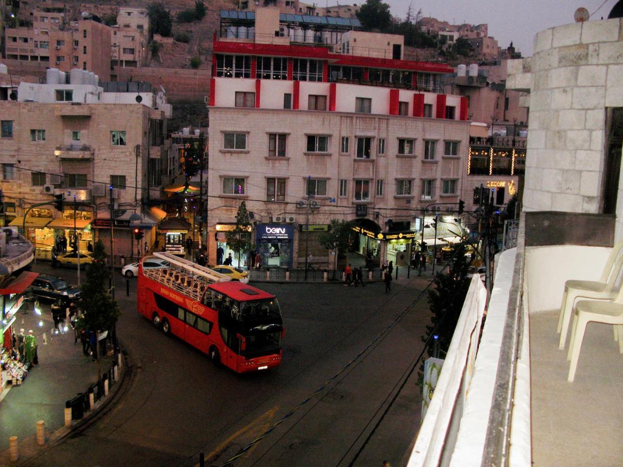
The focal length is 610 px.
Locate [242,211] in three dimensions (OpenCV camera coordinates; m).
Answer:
(-4.22, -1.35, 36.94)

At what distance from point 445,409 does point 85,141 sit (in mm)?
41196

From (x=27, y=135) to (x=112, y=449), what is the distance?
101 feet

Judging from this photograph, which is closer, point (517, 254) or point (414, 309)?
point (517, 254)

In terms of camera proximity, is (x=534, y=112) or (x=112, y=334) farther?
(x=112, y=334)

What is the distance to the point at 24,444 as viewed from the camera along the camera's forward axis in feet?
50.5

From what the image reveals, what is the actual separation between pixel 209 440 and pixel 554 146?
11995mm

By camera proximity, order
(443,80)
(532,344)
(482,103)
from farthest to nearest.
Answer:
(482,103), (443,80), (532,344)

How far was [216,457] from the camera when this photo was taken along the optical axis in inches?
601

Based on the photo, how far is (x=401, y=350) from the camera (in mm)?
24438

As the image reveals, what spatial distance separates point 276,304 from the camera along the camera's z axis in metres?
21.4

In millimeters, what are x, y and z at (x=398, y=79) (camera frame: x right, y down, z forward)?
(6660, -11743, 46281)

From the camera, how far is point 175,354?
23375 mm

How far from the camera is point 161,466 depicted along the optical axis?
48.7 feet

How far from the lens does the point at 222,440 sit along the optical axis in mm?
16234

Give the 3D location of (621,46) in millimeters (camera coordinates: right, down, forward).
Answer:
(4044, -2443, 7926)

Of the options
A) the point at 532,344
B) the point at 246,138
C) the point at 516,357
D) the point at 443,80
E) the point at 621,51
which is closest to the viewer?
the point at 516,357

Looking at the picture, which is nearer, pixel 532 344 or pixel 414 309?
pixel 532 344

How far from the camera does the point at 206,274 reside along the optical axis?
24.0 metres

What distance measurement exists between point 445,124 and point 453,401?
4396 cm

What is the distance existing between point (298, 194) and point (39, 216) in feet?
57.3

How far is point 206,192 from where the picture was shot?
1784 inches

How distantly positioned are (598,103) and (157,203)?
3956 centimetres
